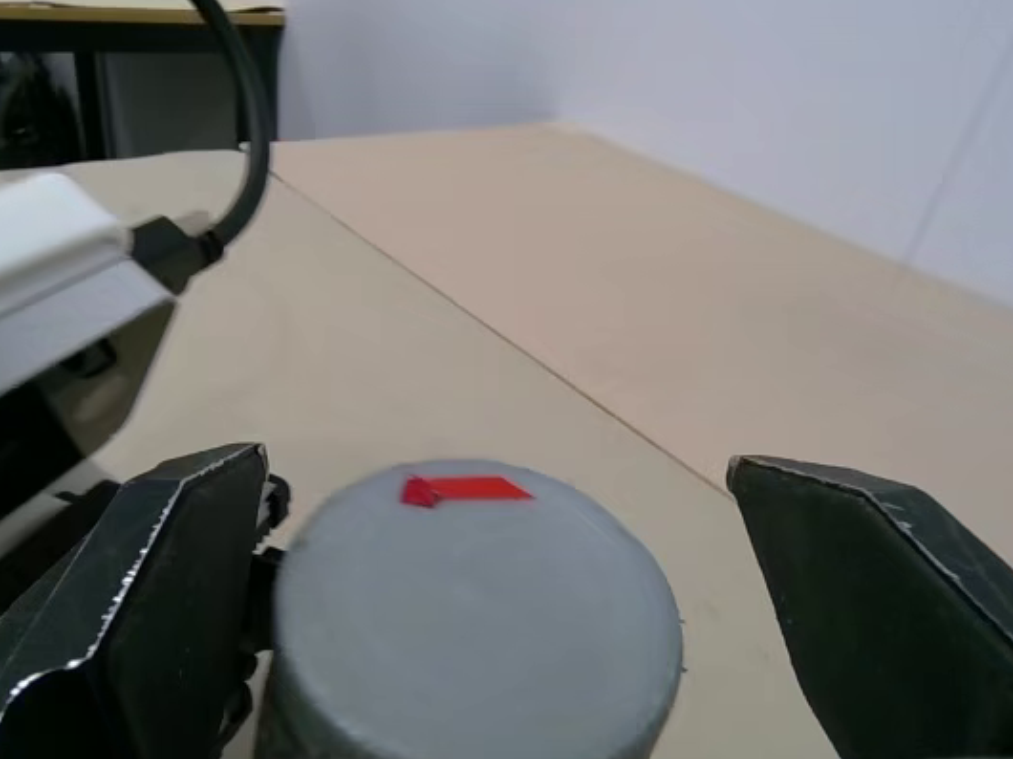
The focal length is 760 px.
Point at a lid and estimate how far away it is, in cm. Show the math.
Position in the image: (473, 620)
Edges: (275, 594), (683, 672)
Apparent size = sqrt((683 - 275)^2 + (672 - 594)^2) = 415 px
True size: about 4.8 cm
Depth = focal length * true size / apparent size = 760 * 4.8 / 415 = 8.8 cm
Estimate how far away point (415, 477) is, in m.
0.102
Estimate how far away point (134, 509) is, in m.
0.072
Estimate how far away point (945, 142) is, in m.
0.564
